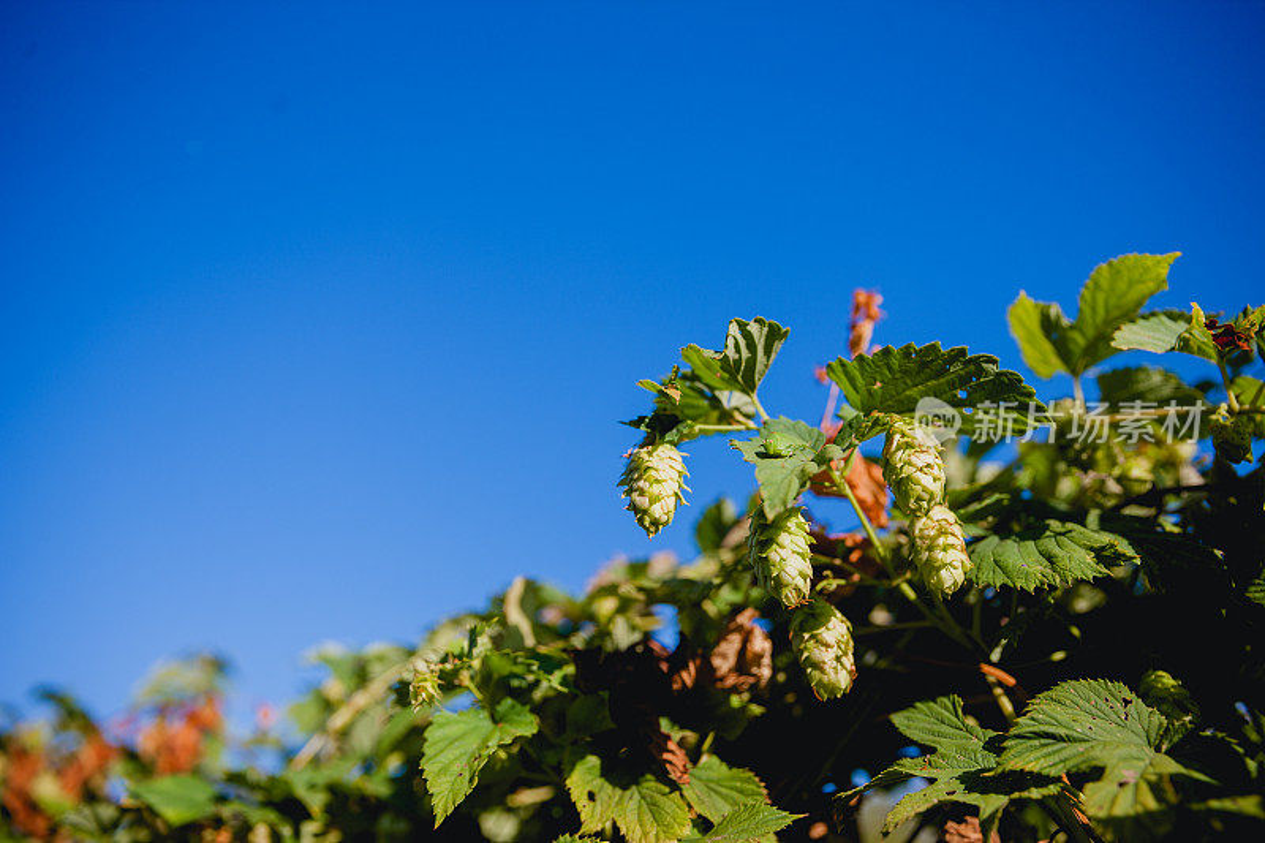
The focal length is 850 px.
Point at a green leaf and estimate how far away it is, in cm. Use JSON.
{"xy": [928, 380], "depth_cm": 33.9}
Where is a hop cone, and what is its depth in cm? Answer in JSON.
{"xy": [781, 554], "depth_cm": 30.3}
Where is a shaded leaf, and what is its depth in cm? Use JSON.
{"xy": [1045, 555], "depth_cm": 34.5}
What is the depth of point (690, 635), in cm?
42.0
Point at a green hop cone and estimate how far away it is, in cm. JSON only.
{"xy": [824, 647], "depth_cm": 32.1}
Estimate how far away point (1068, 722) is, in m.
0.304
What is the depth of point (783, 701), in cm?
42.4
